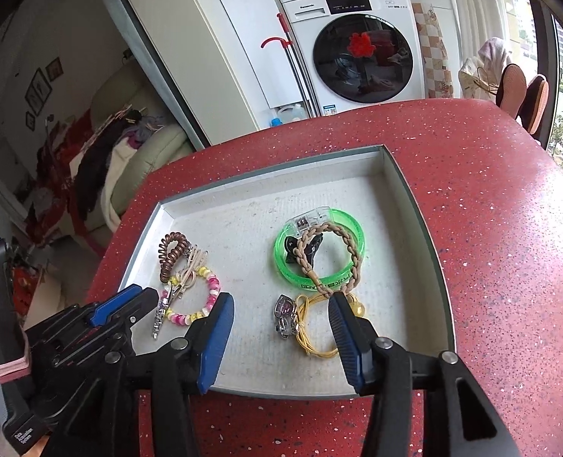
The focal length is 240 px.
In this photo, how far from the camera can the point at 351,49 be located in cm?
83.7

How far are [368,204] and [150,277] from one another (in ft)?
0.851

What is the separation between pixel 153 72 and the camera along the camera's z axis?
771 millimetres

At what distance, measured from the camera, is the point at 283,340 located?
158 millimetres

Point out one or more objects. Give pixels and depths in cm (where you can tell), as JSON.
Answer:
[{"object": "silver star clip", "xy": [159, 319], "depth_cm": 19.9}, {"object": "yellow cord", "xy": [313, 334]}, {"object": "green bangle", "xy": [320, 250]}, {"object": "red speckled table", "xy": [496, 227]}, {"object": "shallow white tray", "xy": [408, 208], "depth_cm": 16.7}, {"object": "heart charm", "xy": [286, 317], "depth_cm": 16.0}]

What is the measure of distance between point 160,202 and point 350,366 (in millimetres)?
304

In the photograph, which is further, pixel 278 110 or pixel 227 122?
pixel 278 110

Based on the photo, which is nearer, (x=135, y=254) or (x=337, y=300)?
(x=337, y=300)

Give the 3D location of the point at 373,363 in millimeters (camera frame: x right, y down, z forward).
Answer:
(33, 47, 68)

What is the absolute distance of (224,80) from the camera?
80.9 centimetres

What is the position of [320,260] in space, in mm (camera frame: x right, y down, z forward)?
(33, 26, 192)

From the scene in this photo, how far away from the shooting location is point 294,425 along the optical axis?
117mm

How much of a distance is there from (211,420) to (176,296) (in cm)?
12.8

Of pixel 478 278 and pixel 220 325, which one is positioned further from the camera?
pixel 478 278

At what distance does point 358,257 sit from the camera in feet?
0.520

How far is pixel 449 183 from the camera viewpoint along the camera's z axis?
0.198m

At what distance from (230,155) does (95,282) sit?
326 millimetres

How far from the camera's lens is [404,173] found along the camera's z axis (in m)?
0.228
